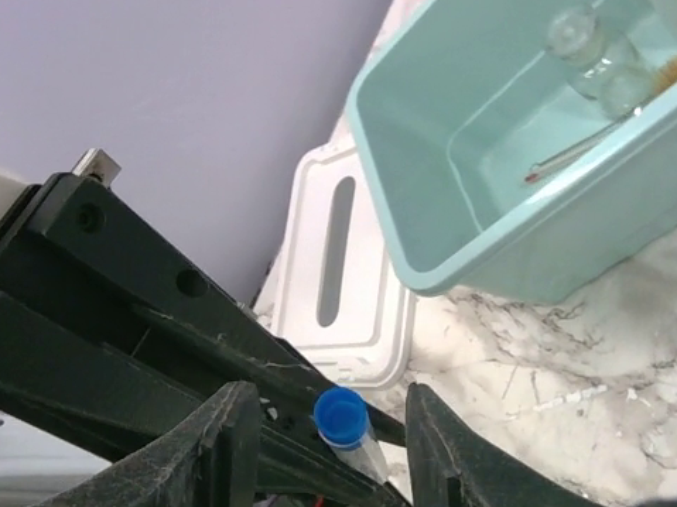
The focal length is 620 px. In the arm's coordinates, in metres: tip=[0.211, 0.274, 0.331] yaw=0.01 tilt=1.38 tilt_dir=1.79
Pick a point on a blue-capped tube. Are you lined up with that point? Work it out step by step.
Blue-capped tube: pixel (342, 414)
Spot straight below the gripper: (330, 393)
Gap right in the picture ≈ 0.001 m
Gap up in the picture ≈ -0.005 m
Picture right, in the arm's axes = (cos(yaw), sin(yaw)) = (cos(0.01), sin(0.01)) = (1.000, 0.010)
Picture up, in the arm's axes = (-sin(yaw), cos(yaw)) = (-0.010, 1.000)
Move = gap right * picture right + gap up * picture up = 0.001 * (1.000, 0.010) + (-0.005) * (-0.010, 1.000) = (0.001, -0.005) m
Goal = tip + move = (0.211, 0.274) + (0.001, -0.005) = (0.212, 0.269) m
Distance to move = sqrt(0.001^2 + (-0.005)^2) = 0.005 m
Lined up (within 0.02 m)? 0.005 < 0.02, so yes
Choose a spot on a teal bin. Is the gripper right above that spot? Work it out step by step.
Teal bin: pixel (467, 108)
Spot straight below the gripper: (330, 393)
Gap right in the picture ≈ -0.116 m (measured parallel to the ground, though from here the point appears right of the landing spot)
Gap up in the picture ≈ 0.321 m
Picture right, in the arm's axes = (cos(yaw), sin(yaw)) = (cos(0.01), sin(0.01)) = (1.000, 0.010)
Picture up, in the arm's axes = (-sin(yaw), cos(yaw)) = (-0.010, 1.000)
Move = gap right * picture right + gap up * picture up = -0.116 * (1.000, 0.010) + 0.321 * (-0.010, 1.000) = (-0.119, 0.320) m
Goal = tip + move = (0.211, 0.274) + (-0.119, 0.320) = (0.092, 0.594) m
Distance to move = sqrt((-0.119)^2 + 0.320^2) = 0.341 m
Lined up (within 0.02 m)? 0.341 >= 0.02, so no
